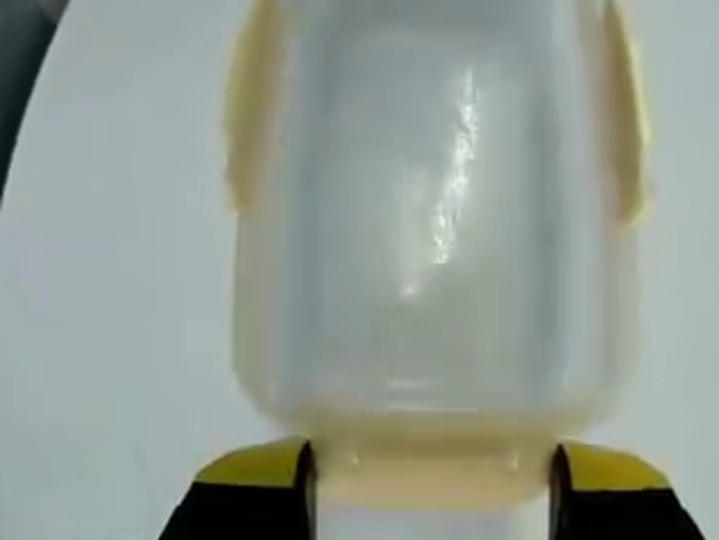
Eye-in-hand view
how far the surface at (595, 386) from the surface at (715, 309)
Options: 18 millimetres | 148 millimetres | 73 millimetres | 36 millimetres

73 millimetres

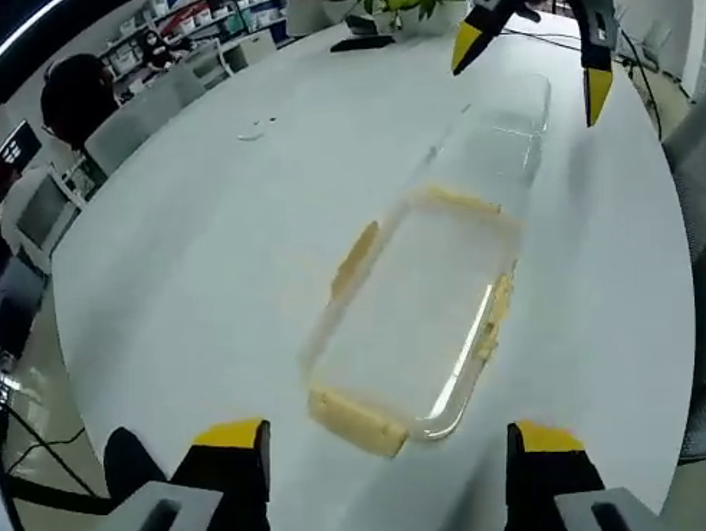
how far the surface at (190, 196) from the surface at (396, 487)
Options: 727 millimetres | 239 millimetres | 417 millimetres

417 millimetres

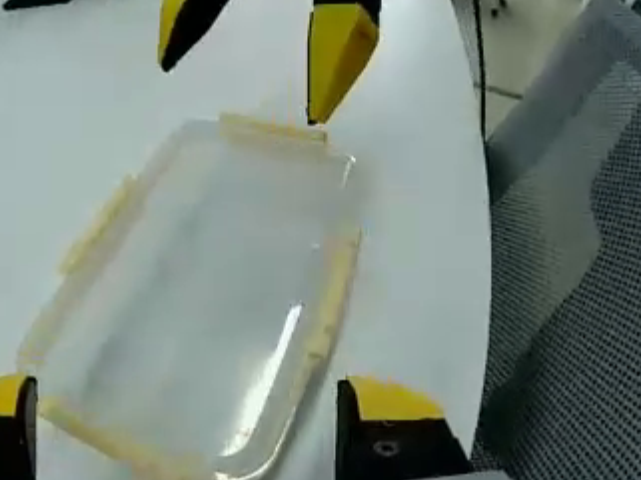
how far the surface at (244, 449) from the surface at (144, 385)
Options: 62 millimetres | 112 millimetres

62 millimetres

